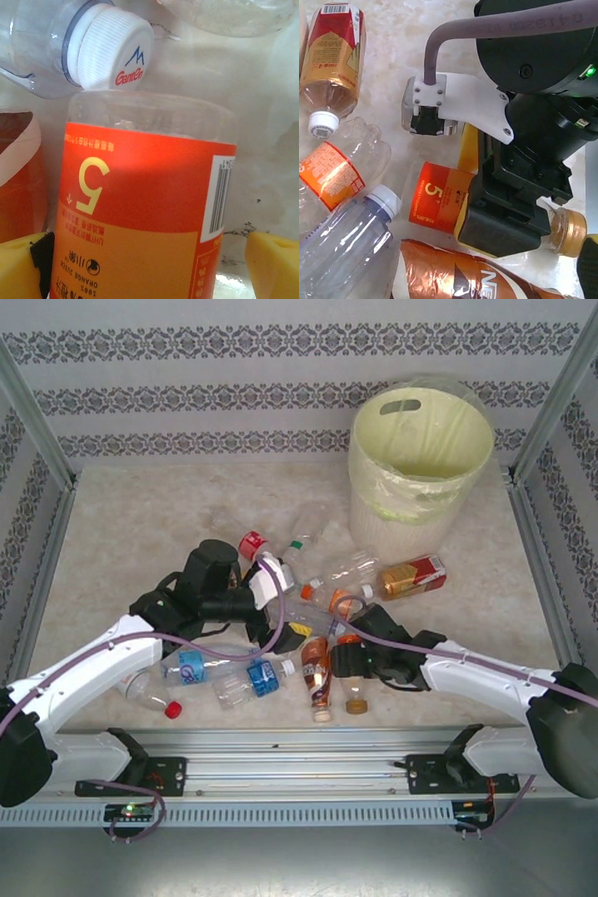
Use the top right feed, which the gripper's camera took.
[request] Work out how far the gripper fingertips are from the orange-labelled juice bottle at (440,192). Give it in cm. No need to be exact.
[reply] Approx. 18 cm
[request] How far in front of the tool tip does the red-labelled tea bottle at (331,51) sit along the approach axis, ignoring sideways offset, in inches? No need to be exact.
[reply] Approx. 12 in
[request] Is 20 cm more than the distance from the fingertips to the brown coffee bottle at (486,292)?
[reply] Yes
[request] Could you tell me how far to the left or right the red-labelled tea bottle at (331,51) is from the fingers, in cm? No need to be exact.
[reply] 9 cm left
